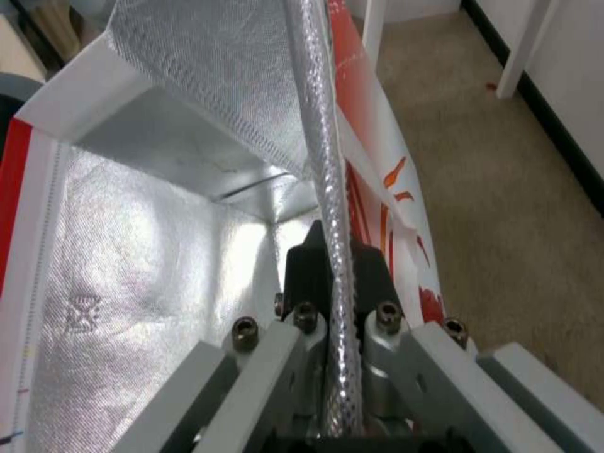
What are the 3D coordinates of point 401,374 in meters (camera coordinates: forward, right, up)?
(0.085, 0.028, -0.031)

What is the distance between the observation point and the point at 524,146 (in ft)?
3.156

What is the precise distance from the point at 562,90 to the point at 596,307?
0.503m

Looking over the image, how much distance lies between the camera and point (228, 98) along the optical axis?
5.70 inches

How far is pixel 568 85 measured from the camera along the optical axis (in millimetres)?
895

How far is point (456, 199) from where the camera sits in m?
0.895

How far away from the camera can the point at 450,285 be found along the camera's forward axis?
0.773 m

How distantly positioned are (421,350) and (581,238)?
1.032m

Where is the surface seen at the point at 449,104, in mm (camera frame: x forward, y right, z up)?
(1073, 530, 327)

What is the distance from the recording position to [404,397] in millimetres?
85

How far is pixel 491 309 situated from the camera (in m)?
0.742

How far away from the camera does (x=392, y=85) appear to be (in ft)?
3.746

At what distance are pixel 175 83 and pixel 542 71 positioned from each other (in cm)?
124.1

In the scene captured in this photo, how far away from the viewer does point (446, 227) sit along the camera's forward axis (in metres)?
0.855

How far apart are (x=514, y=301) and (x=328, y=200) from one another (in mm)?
839

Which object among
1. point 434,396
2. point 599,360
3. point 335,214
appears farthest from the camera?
point 599,360

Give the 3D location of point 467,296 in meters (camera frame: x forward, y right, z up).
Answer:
(0.760, 0.419, -0.129)

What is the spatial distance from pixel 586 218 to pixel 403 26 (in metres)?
0.858

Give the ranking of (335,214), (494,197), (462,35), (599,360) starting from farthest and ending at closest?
(462,35), (494,197), (599,360), (335,214)

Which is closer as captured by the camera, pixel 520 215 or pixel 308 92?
pixel 308 92

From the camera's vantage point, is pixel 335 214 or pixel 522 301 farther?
pixel 522 301

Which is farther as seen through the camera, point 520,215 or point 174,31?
point 520,215
